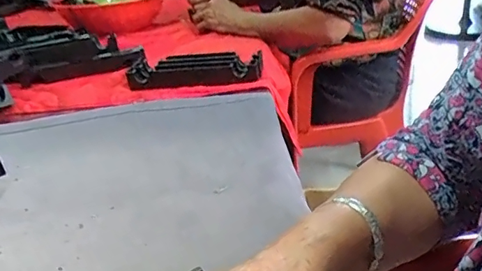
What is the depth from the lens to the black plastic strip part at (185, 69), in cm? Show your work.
Opposite edges: (125, 74), (262, 66)
Physical size across the line of sight: about 20.5 cm
Size in the image = sqrt((262 - 125)^2 + (74 - 66)^2) = 137 px
Focal length: about 480 px
Depth = focal length * physical size / size in the image = 480 * 20.5 / 137 = 71.8 cm
